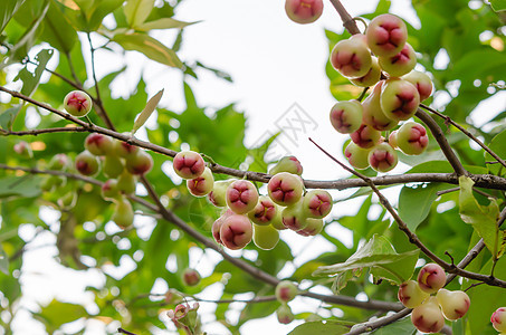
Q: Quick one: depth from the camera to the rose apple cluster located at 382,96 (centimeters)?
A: 79.3 centimetres.
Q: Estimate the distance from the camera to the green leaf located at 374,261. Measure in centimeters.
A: 78.5 centimetres.
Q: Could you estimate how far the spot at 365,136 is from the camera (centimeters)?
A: 85.8 centimetres.
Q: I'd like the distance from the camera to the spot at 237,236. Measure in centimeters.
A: 85.8 centimetres.
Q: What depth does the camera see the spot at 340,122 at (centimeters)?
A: 81.9 centimetres.
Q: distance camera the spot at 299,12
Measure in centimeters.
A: 80.7 centimetres.
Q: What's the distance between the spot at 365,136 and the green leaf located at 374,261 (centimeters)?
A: 13.7 centimetres.
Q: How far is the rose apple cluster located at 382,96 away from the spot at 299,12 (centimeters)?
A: 11.0 centimetres.
